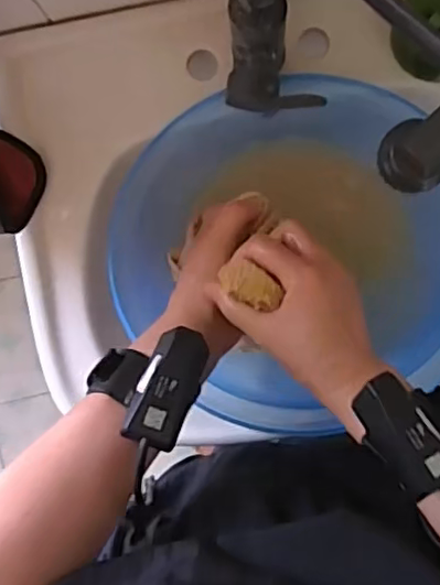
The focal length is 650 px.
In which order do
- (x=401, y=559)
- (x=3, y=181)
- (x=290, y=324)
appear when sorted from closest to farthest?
(x=401, y=559), (x=290, y=324), (x=3, y=181)

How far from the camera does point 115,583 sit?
1.198 feet

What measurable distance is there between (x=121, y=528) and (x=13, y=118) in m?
0.37

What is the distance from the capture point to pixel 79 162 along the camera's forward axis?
0.62 metres

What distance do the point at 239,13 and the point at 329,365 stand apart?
281 mm

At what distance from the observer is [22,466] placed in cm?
38.5

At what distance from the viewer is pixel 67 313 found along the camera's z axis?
624 millimetres

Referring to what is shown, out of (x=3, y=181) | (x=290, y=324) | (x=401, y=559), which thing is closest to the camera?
(x=401, y=559)

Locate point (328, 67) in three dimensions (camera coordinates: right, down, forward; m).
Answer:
(0.105, -0.219, 0.609)

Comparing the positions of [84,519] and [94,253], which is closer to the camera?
[84,519]

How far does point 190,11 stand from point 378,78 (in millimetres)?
188

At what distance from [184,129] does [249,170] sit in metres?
0.08

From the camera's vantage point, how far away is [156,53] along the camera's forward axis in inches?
24.09

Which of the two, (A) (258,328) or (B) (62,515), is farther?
(A) (258,328)

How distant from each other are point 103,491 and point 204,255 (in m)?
0.17

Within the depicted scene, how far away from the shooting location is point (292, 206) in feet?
2.10

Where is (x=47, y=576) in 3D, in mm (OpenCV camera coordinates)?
(-89, 149, 365)

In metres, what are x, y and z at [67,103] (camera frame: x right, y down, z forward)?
(-0.142, -0.180, 0.625)

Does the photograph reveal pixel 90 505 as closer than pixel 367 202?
Yes

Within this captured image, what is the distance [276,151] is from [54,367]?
292 millimetres

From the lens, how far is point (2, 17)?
22.90 inches

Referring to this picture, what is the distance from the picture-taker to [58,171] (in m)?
0.62

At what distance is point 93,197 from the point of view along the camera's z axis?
0.62 m
